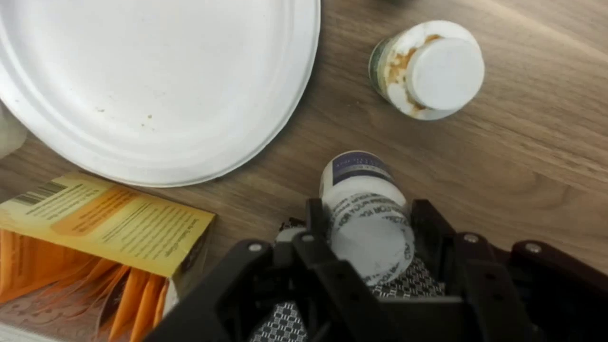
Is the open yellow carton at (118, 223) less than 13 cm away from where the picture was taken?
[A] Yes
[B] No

B

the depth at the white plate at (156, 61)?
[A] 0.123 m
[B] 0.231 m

B

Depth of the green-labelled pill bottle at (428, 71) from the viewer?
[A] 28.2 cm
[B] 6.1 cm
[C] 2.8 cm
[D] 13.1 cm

D

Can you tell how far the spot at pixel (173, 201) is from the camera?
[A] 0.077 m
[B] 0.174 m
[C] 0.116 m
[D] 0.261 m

D

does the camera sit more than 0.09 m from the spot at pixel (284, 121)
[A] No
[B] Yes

B

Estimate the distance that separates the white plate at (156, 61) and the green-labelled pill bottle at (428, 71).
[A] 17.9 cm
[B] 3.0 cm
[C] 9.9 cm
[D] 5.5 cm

A

